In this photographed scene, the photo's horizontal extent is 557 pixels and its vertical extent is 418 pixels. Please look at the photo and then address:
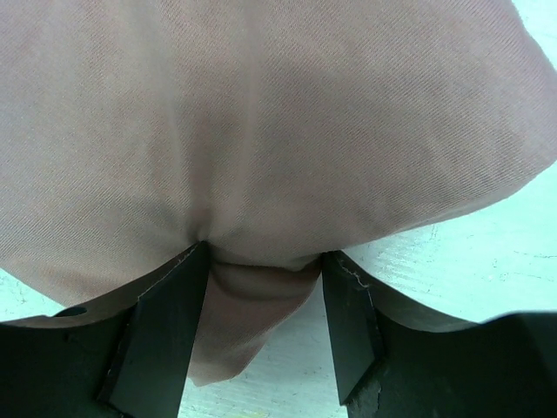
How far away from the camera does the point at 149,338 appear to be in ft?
0.265

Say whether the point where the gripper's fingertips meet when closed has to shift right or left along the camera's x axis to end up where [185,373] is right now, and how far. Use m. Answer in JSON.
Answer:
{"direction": "left", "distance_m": 0.025}

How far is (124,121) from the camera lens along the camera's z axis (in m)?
0.133

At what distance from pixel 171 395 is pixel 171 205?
2.69 inches

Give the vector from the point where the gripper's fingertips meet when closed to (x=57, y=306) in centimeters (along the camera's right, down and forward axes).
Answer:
(-10.5, 3.0, 2.0)

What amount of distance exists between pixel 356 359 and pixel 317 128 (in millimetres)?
74

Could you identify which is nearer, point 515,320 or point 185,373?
point 515,320

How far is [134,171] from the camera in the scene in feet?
0.445

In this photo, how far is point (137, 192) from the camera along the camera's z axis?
0.136 m

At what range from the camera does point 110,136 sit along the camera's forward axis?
5.31 inches

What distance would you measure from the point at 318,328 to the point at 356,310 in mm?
72

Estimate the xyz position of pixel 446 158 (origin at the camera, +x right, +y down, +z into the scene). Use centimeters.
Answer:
(5.6, -1.8, 11.3)

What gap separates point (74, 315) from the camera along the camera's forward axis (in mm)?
71

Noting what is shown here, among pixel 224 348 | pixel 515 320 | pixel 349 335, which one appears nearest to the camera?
pixel 515 320

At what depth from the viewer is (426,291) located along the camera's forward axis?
0.488 ft

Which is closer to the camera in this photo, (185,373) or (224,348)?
(185,373)

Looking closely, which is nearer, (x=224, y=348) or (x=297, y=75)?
(x=297, y=75)

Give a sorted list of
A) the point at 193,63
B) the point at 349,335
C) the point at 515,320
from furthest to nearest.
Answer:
1. the point at 193,63
2. the point at 349,335
3. the point at 515,320

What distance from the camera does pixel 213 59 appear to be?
0.120m

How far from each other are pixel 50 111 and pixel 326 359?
0.161m

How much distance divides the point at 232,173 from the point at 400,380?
8.9 cm

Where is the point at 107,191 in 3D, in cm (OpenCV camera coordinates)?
(-7.0, -0.9, 13.8)

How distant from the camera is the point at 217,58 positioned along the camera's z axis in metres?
0.119

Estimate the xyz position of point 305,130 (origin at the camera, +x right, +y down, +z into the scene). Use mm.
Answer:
(9, -29, 119)

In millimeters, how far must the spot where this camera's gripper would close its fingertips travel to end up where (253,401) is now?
79

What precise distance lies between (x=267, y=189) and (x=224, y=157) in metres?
0.020

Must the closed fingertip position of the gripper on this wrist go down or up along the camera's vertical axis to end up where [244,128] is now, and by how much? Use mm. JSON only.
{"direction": "up", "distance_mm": 47}
